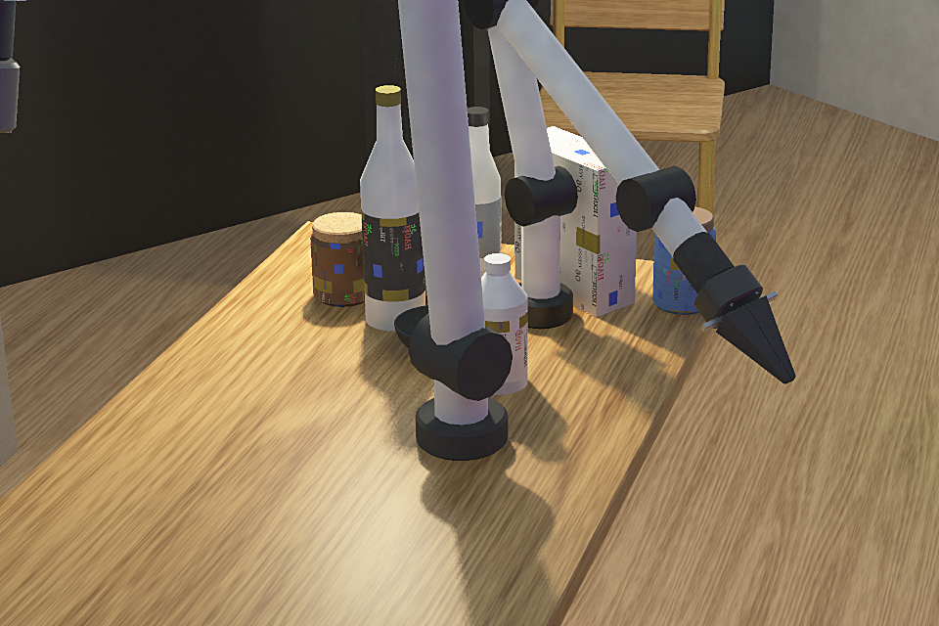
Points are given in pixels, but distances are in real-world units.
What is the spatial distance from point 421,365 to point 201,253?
287.8cm

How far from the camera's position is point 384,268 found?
7.555 ft

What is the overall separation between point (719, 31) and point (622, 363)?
2.456 metres

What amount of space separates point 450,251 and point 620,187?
0.863ft

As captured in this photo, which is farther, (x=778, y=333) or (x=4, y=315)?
(x=4, y=315)

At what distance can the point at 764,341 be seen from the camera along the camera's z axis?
2022 millimetres

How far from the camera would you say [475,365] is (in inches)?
78.47

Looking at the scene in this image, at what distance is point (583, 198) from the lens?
232.0cm

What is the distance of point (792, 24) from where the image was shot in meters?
5.894

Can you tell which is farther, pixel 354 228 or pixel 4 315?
pixel 4 315

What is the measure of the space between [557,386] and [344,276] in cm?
34.8

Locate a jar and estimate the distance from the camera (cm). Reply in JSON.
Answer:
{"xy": [337, 259], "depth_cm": 237.2}

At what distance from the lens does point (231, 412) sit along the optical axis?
2145 millimetres

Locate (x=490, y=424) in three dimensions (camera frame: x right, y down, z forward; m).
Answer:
(0.023, 0.121, 2.033)

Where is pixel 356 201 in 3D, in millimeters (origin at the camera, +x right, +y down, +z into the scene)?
(-309, -304, 5150)

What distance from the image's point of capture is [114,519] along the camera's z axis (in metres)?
1.932

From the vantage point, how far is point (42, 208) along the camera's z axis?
4.651m

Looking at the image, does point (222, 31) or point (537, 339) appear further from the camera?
point (222, 31)
